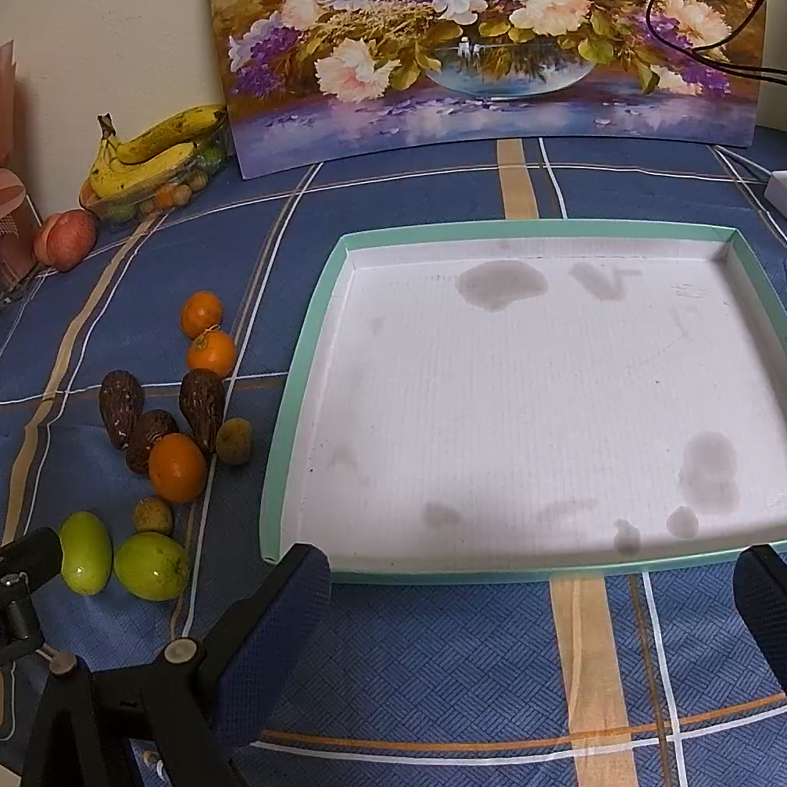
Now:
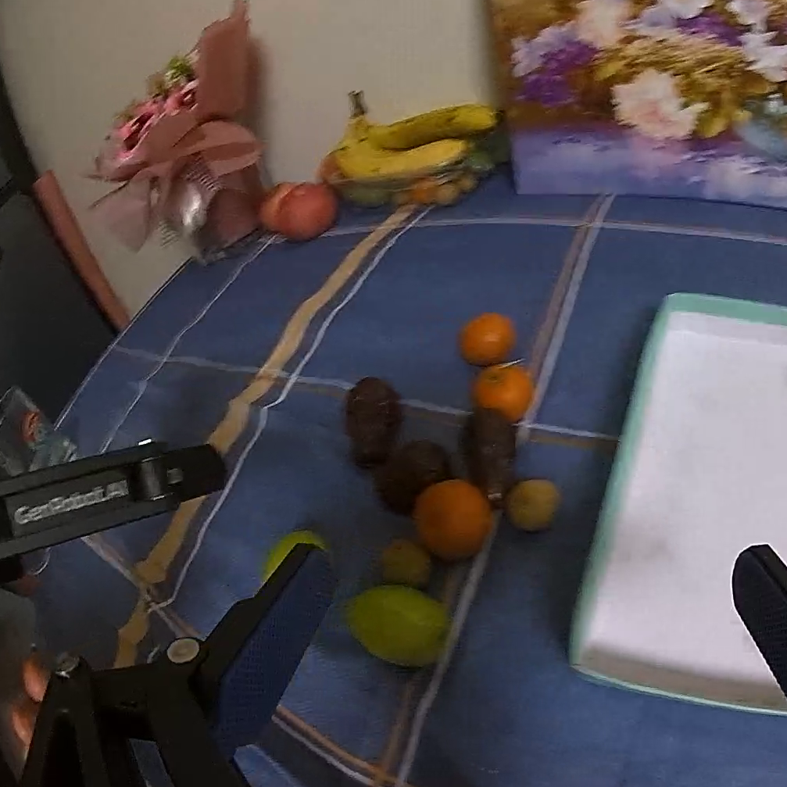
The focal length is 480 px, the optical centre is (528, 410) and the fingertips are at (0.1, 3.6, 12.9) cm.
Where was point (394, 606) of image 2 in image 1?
[139, 548]
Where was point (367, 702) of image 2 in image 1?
[150, 645]
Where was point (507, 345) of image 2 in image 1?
[214, 315]
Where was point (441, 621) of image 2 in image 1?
[175, 554]
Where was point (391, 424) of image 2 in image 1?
[134, 406]
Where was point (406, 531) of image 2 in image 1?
[148, 490]
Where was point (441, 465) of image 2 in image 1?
[167, 428]
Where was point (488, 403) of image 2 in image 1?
[198, 366]
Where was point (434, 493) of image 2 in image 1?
[157, 450]
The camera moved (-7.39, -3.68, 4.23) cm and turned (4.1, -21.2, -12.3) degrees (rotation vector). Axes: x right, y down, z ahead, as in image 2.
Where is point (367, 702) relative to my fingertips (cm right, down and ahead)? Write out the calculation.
Match in image 1: (150, 645)
Lens distortion: too large to triangulate
Estimated depth: about 18.7 cm
Right of the camera: about -7.6 cm
Down from the camera: about 13.8 cm
Offset = (right, down, depth) - fingertips = (-7.6, 13.8, 18.7) - (0.1, 3.6, 12.9) = (-7.7, 10.2, 5.8) cm
Would closing now pinch that exact spot? no
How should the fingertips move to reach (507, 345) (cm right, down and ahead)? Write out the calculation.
Match in image 1: (214, 315)
Lens distortion: too large to triangulate
Estimated depth: about 30.6 cm
Right of the camera = (x - centre x) * depth / focal length = (507 - 528) * 30.6 / 480 = -1.3 cm
Down from the camera = (y - centre y) * depth / focal length = (345 - 410) * 30.6 / 480 = -4.1 cm
Offset = (right, down, depth) - fingertips = (-1.3, -4.1, 30.6) - (0.1, 3.6, 12.9) = (-1.4, -7.7, 17.7) cm
Would closing now pinch that exact spot? no
